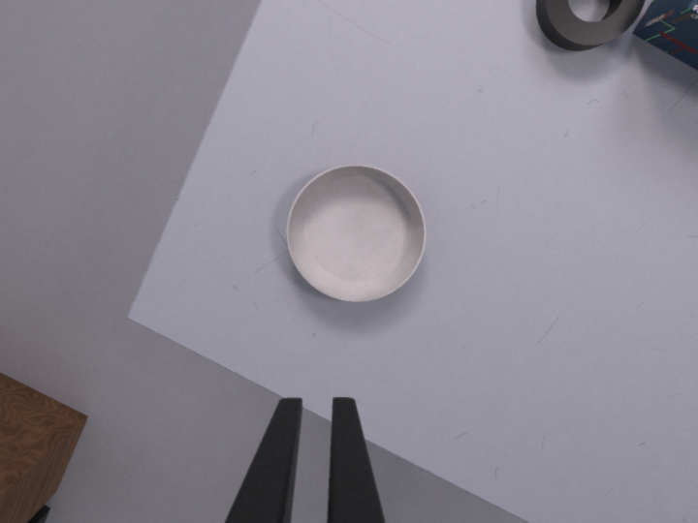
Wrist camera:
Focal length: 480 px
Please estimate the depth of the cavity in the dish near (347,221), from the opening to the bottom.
0.021m
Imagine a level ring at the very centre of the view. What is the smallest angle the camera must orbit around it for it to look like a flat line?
76 deg
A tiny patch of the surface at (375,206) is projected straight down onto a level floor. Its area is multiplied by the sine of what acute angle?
90 deg
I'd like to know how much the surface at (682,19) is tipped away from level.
90 deg
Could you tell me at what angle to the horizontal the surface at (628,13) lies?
0 deg
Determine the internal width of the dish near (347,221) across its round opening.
0.090m
